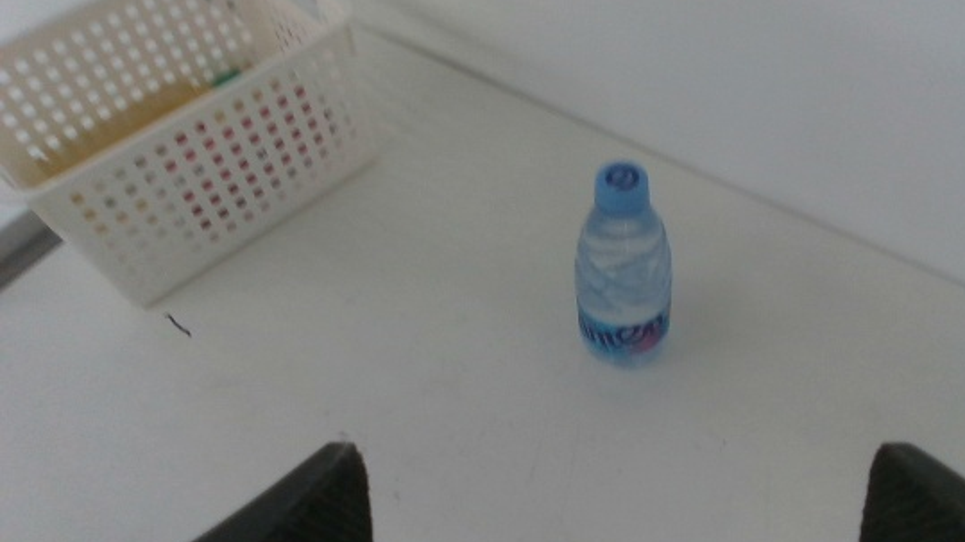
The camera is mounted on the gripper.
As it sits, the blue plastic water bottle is 6.9 inches tall.
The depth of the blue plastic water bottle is 19.3 inches.
